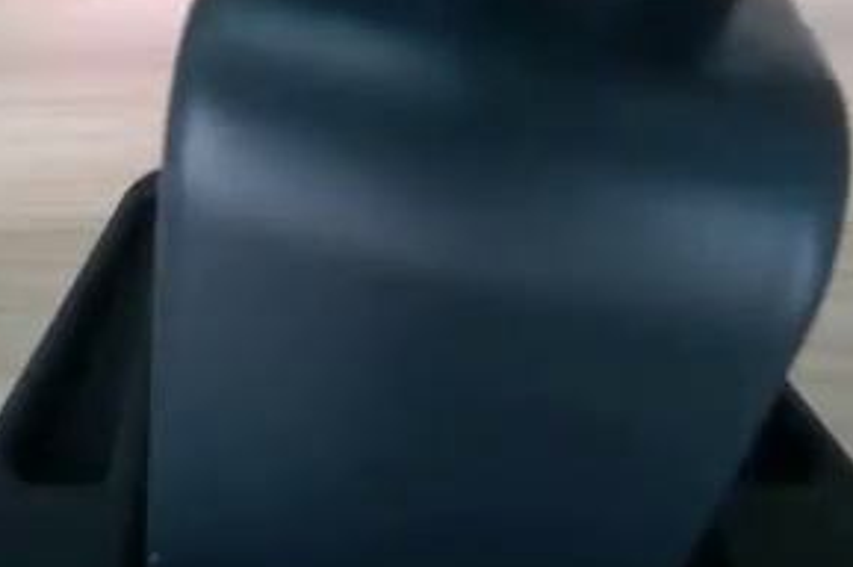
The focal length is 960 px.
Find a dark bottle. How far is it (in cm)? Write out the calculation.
Location: (506, 175)
Edges: (165, 161), (846, 183)
Span in the image = sqrt((846 - 165)^2 + (183 - 161)^2) = 681 px
Physical span ≈ 3.8 cm
Depth = focal length * physical span / span in the image = 960 * 3.8 / 681 = 5.4 cm
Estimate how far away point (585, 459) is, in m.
0.06
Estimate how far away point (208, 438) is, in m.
0.06
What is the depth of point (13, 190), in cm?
26.5
